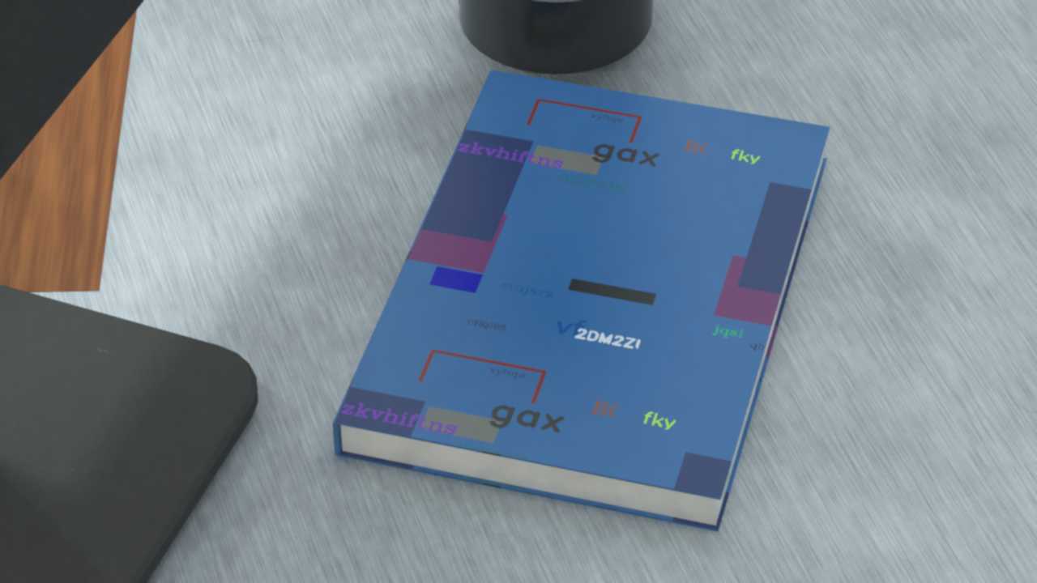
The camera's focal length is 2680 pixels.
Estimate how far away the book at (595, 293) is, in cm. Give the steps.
Actual size ≈ 15.1 cm
Edge pixels: (408, 256), (777, 329)
Size in pixels = √((777 - 408)² + (329 - 256)²) = 376 px
Distance = focal length · actual size / size in pixels = 2680 · 15.1 / 376 = 107.6 cm
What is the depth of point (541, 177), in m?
1.107
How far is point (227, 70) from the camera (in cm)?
118.8
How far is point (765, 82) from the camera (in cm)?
118.0
